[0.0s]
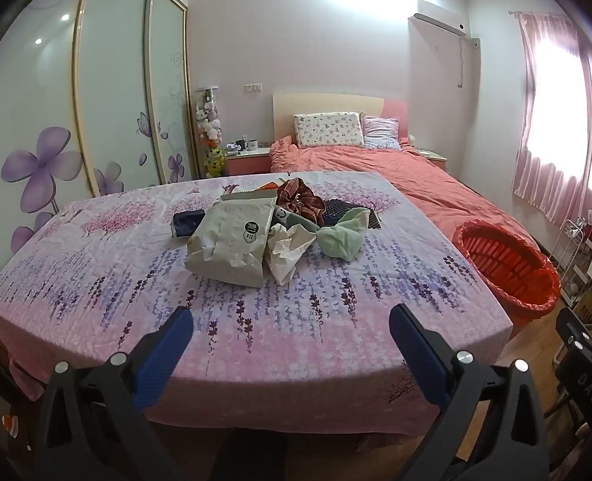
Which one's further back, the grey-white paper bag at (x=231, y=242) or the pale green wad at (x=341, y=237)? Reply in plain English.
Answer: The pale green wad is further.
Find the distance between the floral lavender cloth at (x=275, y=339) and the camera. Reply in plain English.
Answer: Its depth is about 22.2 centimetres.
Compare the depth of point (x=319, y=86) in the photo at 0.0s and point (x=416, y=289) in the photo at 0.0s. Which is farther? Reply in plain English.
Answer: It would be point (x=319, y=86) in the photo at 0.0s.
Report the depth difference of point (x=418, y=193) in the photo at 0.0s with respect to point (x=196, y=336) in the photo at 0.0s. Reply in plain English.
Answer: Roughly 101.5 centimetres.
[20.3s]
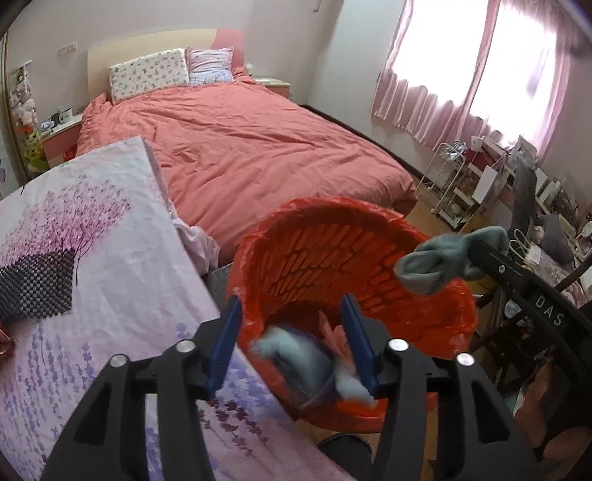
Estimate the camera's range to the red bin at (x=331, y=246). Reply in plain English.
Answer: Roughly 35.2 centimetres.
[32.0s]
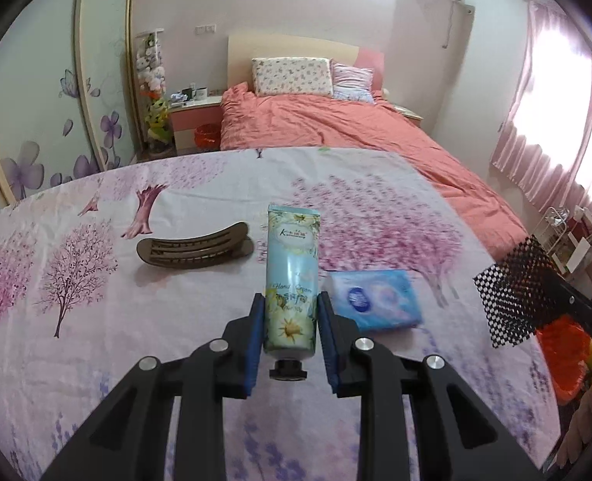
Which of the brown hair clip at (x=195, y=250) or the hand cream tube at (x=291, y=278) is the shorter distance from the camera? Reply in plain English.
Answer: The nearer one is the hand cream tube.
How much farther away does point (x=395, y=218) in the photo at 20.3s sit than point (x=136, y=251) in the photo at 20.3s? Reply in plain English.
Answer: 12.2 centimetres.
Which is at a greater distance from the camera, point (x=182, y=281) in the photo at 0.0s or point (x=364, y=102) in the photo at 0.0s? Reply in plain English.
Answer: Probably point (x=364, y=102) in the photo at 0.0s.
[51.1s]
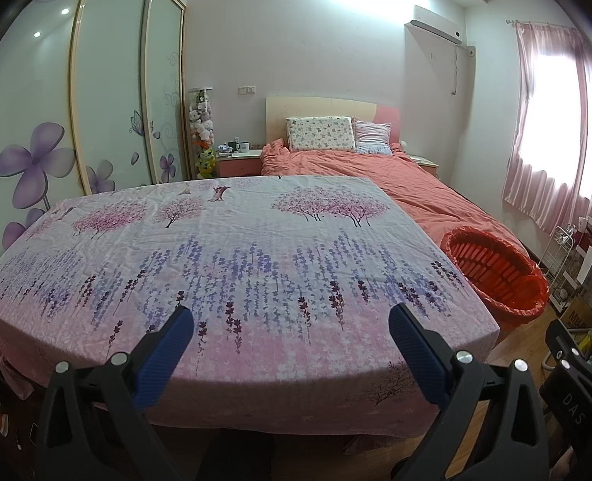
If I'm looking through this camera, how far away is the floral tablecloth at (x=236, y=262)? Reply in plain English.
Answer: Estimated at 32.8 centimetres.
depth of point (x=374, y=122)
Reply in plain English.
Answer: Maybe 223.3 centimetres.
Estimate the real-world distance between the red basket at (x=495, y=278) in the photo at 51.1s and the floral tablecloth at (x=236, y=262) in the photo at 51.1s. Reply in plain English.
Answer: Around 60.1 centimetres, point to point.
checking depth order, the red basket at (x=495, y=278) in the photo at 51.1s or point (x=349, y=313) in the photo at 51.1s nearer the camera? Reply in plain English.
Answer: Looks like point (x=349, y=313) in the photo at 51.1s.
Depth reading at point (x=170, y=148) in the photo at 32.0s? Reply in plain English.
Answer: It's 174.4 centimetres away.
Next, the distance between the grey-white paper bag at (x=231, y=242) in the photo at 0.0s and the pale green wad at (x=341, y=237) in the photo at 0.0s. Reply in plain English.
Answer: Roughly 14.7 centimetres.
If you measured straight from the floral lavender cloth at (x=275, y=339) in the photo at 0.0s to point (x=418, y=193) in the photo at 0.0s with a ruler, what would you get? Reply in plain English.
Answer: Estimated: 130.6 centimetres.
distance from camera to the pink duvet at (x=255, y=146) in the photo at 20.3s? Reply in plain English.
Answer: Roughly 90.1 centimetres.
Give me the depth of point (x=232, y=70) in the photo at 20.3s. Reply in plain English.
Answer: Point (x=232, y=70) in the photo at 20.3s sits about 175.1 centimetres away.
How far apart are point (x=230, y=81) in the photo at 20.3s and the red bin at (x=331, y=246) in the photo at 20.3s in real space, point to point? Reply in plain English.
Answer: Approximately 199.0 centimetres.
